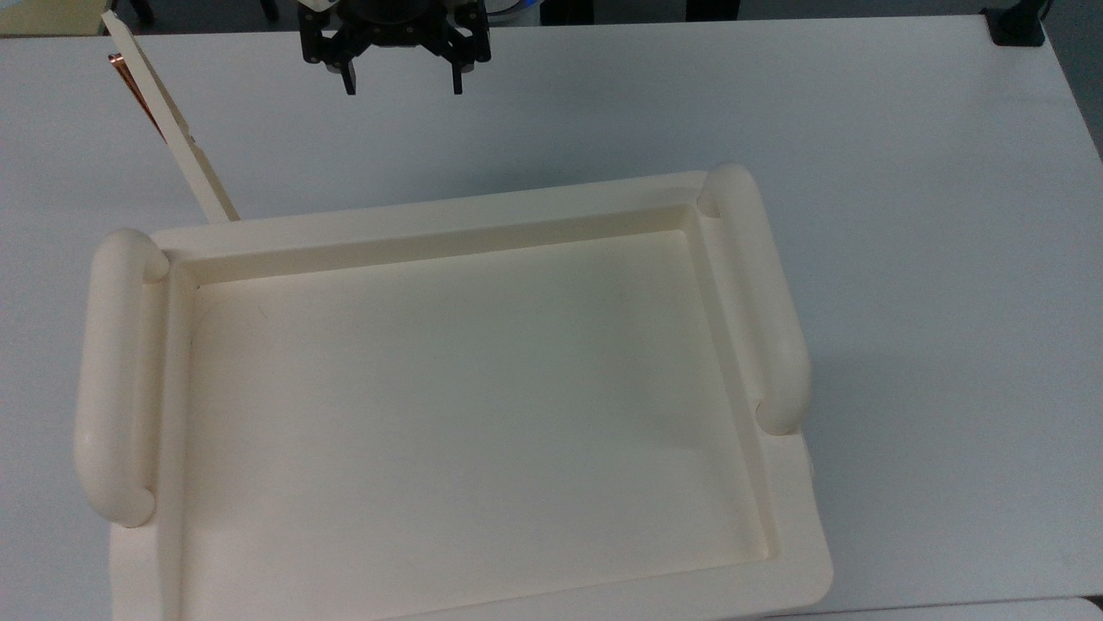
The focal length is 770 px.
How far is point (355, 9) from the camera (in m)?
0.56
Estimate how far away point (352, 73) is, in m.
0.67
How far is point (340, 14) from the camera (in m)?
0.59
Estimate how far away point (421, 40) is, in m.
0.61
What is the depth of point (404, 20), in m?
0.57
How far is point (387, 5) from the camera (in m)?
0.55
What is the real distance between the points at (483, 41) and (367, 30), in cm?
9.3
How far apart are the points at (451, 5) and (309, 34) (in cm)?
11.5
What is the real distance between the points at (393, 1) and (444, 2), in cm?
6.2
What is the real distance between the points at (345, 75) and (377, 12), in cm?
11.1
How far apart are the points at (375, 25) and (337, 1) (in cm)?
3.4
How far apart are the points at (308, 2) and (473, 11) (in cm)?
14.8
